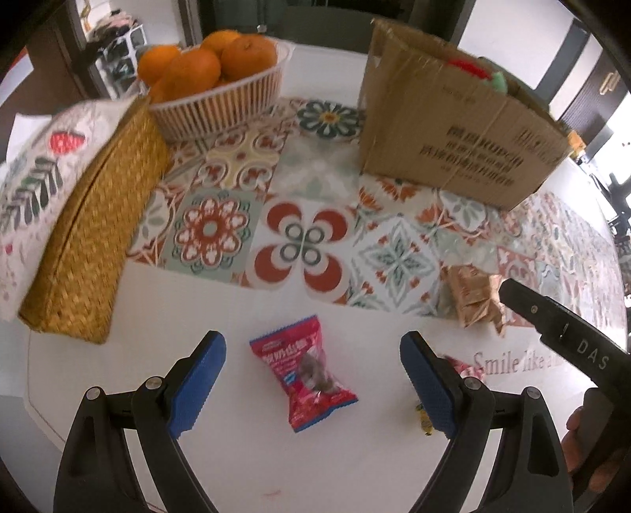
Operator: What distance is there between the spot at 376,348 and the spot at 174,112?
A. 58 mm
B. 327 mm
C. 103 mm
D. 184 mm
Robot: B.
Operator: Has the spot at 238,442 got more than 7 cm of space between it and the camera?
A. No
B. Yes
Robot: B.
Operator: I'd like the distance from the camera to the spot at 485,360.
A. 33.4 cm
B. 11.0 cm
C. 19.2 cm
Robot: C.
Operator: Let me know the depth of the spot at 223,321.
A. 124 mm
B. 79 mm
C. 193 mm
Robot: C.
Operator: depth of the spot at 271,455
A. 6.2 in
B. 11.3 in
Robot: A.
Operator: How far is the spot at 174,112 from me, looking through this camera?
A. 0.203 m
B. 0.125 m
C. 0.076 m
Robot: A.
